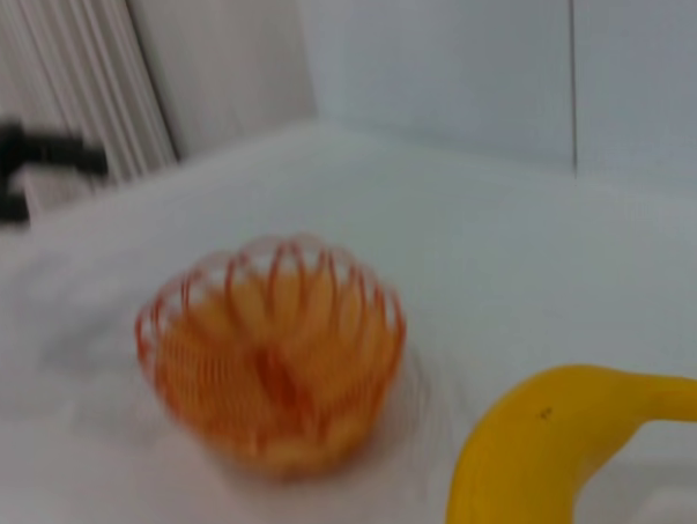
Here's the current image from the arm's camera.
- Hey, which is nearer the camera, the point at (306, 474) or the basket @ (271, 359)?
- Closer: the point at (306, 474)
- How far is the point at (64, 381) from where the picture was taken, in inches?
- It's about 16.6 inches away.
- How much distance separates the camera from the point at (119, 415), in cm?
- Depth: 37.6 centimetres.
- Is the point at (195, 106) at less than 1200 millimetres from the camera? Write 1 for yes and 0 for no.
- 0
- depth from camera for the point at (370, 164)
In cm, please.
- Depth: 66.7 centimetres.
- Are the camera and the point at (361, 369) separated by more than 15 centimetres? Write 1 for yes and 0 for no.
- 1
